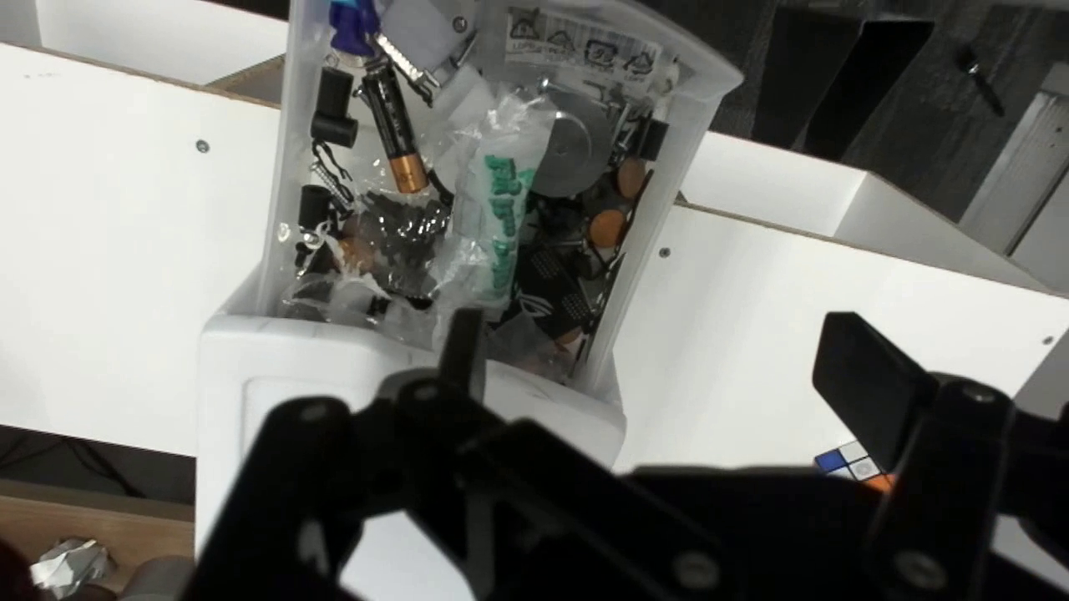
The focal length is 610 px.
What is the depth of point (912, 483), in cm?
8.3
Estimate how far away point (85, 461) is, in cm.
142.0
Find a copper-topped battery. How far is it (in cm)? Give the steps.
Location: (393, 124)
Edges: (374, 66), (416, 191)
Size in the image = sqrt((416 - 374)^2 + (191 - 66)^2) = 132 px
True size ≈ 5.1 cm
Depth = focal length * true size / size in the image = 610 * 5.1 / 132 = 23.6 cm
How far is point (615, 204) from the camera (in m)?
0.276
